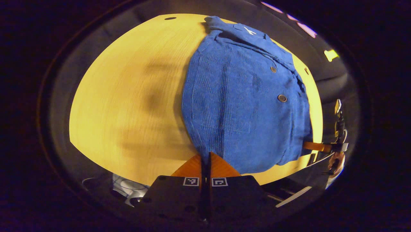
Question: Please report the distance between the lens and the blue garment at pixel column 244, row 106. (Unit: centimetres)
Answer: 16.1 cm

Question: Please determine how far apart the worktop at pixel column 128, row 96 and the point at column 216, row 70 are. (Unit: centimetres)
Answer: 17.6 cm

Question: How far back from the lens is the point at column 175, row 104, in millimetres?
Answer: 160 mm

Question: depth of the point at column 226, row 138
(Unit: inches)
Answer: 5.8 in

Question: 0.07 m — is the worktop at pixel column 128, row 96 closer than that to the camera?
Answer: nope

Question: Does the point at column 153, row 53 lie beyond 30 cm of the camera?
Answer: nope

